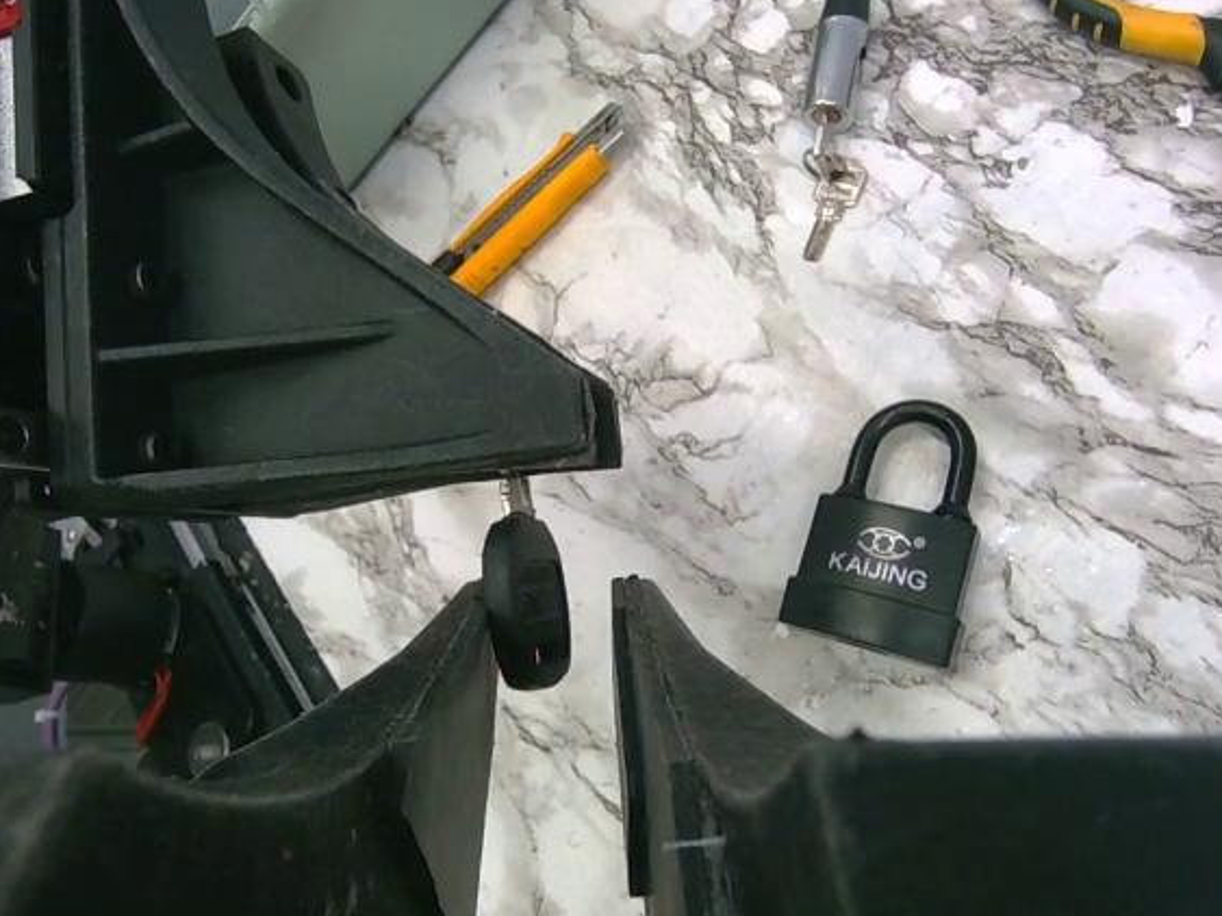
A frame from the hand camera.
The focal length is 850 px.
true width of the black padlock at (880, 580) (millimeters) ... 51
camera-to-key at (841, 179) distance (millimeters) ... 341
